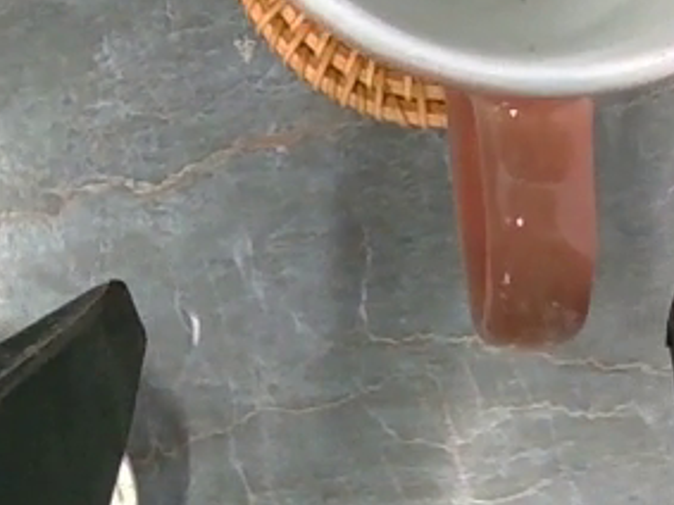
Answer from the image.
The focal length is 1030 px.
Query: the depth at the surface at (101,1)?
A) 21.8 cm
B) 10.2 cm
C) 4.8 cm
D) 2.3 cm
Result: A)
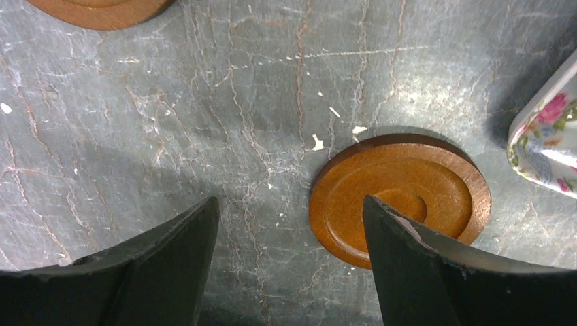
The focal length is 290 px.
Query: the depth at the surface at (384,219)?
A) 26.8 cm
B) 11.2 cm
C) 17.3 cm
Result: B)
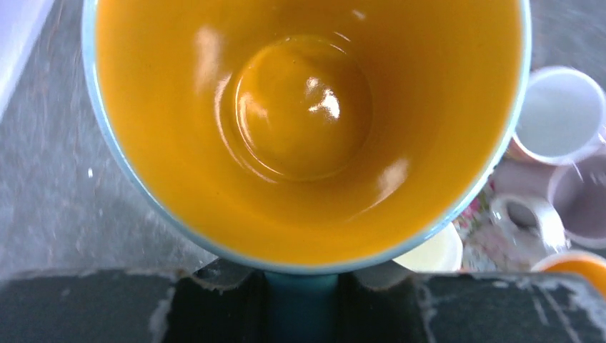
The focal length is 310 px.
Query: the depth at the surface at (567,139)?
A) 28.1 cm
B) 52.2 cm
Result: A)
